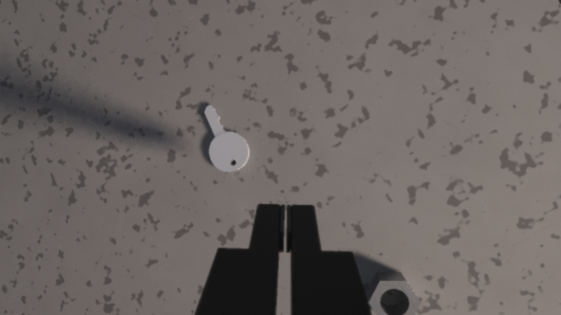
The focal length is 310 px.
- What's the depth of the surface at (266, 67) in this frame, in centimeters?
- approx. 20.5 cm
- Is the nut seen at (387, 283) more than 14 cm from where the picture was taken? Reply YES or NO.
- YES
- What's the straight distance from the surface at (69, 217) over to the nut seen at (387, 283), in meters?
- approx. 0.224 m
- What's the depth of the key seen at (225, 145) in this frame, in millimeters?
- approx. 205 mm
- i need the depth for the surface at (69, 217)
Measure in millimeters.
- approx. 227 mm
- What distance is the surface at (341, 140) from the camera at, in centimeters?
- approx. 19.8 cm
